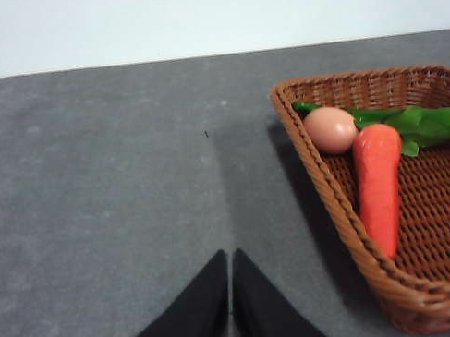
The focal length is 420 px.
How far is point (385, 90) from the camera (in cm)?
46.3
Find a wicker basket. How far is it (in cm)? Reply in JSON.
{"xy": [445, 243], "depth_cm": 29.6}
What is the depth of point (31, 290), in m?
0.30
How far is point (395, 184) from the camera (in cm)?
31.6
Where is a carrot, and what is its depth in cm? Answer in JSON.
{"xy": [377, 183], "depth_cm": 31.2}
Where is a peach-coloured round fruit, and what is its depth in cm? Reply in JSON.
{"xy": [331, 130], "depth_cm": 38.2}
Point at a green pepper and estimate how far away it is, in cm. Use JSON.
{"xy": [426, 122], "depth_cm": 37.9}
